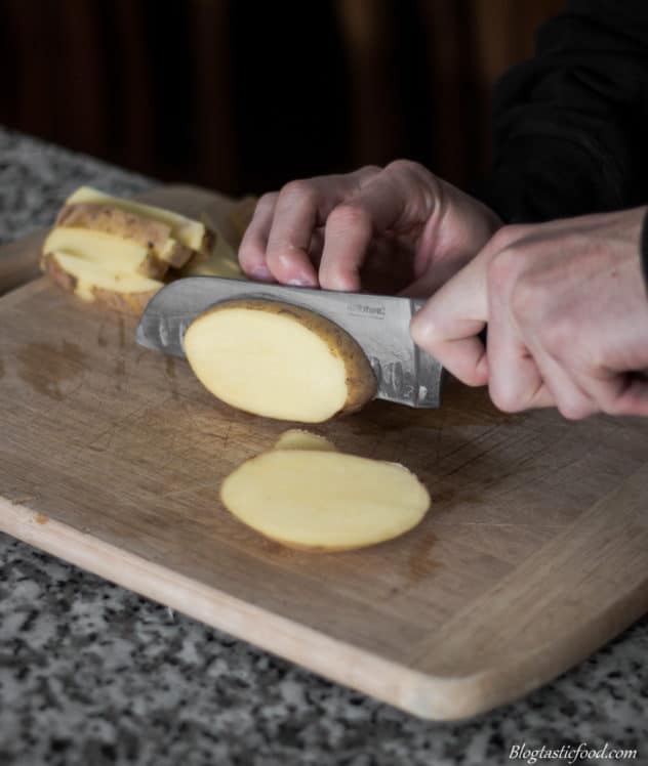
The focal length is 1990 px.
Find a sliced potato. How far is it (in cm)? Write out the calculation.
Location: (325, 498)
Endpoints: (220, 492), (428, 506)
Size in the image = sqrt((428 - 220)^2 + (506 - 492)^2) = 208 px
Actual size ≈ 9.4 cm
Distance from the camera = focal length * actual size / size in the image = 1990 * 9.4 / 208 = 89.9 cm
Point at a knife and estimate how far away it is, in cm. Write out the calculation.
Location: (336, 307)
Endpoints: (152, 298), (438, 363)
Size in the image = sqrt((438 - 152)^2 + (363 - 298)^2) = 293 px
Actual size ≈ 14.4 cm
Distance from the camera = focal length * actual size / size in the image = 1990 * 14.4 / 293 = 97.8 cm
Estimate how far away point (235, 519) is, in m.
0.914
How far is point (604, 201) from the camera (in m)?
1.136
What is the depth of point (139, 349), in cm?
106.7
